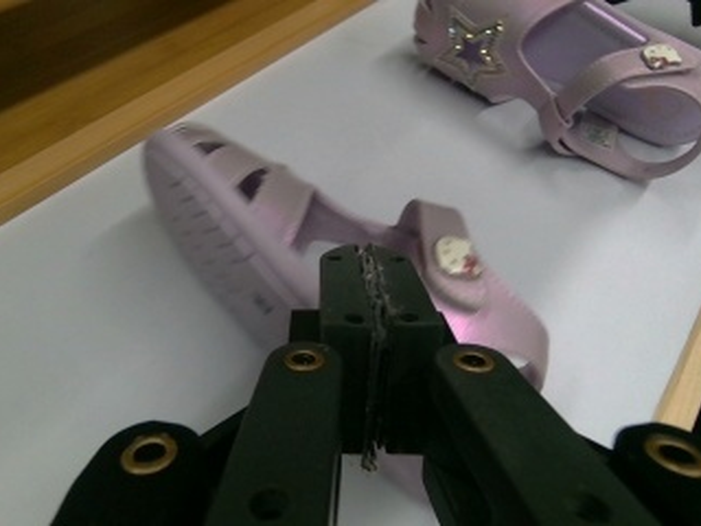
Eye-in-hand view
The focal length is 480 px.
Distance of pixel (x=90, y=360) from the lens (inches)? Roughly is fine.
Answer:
Somewhere near 7 inches.
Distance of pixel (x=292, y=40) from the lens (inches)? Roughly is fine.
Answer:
Somewhere near 12 inches.
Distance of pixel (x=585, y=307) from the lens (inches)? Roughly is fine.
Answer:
Somewhere near 9 inches.
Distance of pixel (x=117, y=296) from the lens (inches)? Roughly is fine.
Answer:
Somewhere near 8 inches.
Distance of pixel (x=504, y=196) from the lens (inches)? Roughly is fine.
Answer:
Somewhere near 10 inches.
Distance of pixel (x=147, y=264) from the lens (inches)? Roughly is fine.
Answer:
Somewhere near 8 inches.
